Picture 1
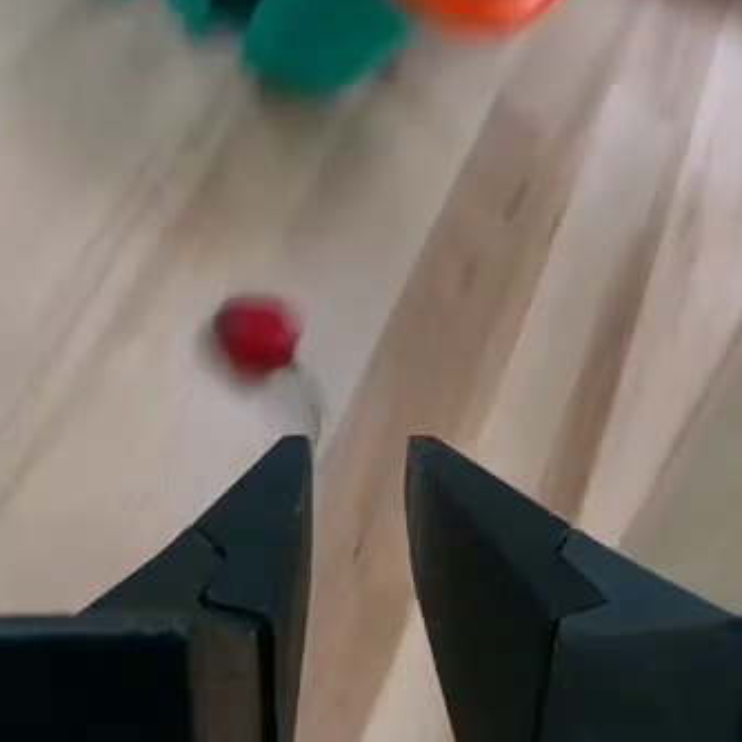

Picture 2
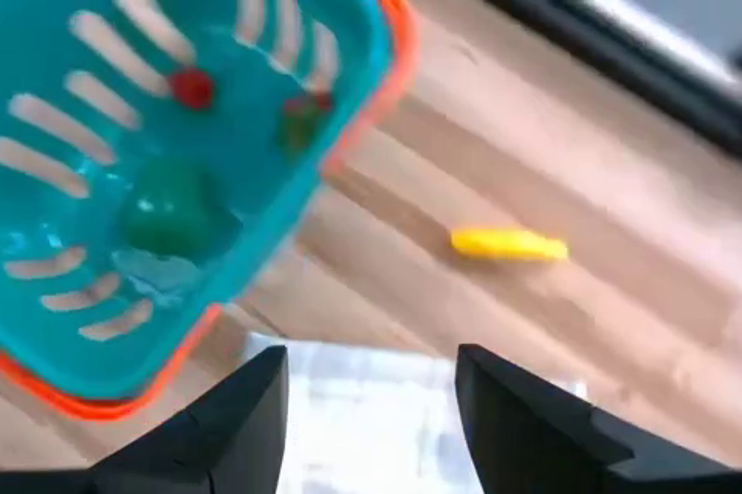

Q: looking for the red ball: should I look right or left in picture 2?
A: Left
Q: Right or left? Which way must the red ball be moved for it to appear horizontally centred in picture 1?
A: Right
